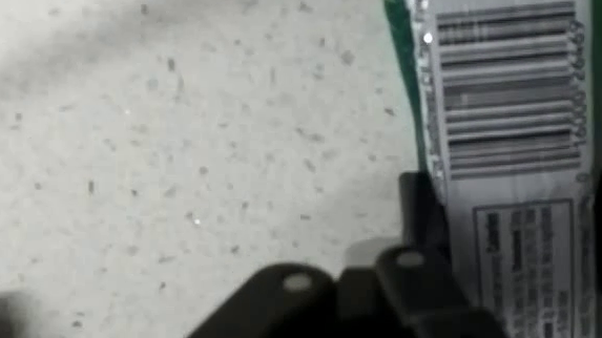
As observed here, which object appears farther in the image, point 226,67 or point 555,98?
point 226,67

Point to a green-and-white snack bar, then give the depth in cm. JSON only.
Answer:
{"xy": [499, 189], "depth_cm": 14.9}

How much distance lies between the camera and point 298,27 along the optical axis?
0.176 m

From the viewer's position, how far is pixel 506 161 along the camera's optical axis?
0.483 ft

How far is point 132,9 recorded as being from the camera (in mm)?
179

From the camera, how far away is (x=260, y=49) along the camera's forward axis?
0.590 ft

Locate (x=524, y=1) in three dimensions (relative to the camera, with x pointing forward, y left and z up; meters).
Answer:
(0.135, -0.041, 0.031)

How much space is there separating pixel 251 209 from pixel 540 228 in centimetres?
7.7

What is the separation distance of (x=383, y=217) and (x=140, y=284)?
68mm

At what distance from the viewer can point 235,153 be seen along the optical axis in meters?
0.192

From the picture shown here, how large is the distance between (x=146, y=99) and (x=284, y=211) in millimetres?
44

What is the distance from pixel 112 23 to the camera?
7.13 inches

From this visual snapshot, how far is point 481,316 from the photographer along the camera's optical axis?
0.102 m

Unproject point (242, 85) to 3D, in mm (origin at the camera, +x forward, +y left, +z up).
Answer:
(184, 14, 20)

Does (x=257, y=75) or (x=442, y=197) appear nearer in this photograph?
(x=442, y=197)

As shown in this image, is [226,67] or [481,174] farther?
[226,67]

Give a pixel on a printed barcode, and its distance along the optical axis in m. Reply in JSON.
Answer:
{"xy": [511, 90], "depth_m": 0.142}

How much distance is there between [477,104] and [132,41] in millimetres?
84

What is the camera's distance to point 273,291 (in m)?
0.119
